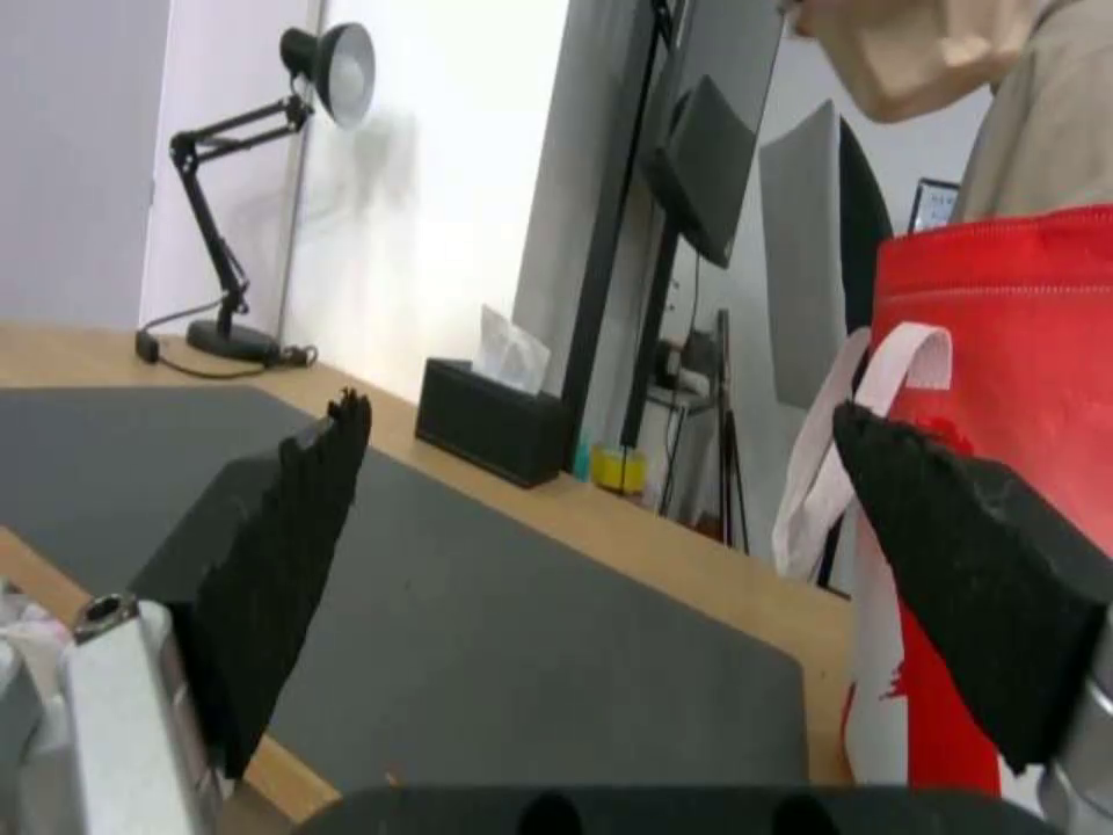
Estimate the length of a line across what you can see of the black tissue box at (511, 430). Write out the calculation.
Actual size: about 22.7 cm
Endpoints: (421, 395), (563, 451)
Apparent size = sqrt((563 - 421)^2 + (451 - 395)^2) = 153 px
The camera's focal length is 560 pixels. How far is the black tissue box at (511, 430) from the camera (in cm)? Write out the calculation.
Depth = focal length * actual size / apparent size = 560 * 22.7 / 153 = 83.1 cm
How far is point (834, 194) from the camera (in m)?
1.57
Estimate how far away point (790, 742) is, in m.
0.45
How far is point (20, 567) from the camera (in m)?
0.38
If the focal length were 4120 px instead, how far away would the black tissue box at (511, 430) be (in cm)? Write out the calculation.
Depth = focal length * actual size / apparent size = 4120 * 22.7 / 153 = 611.3 cm
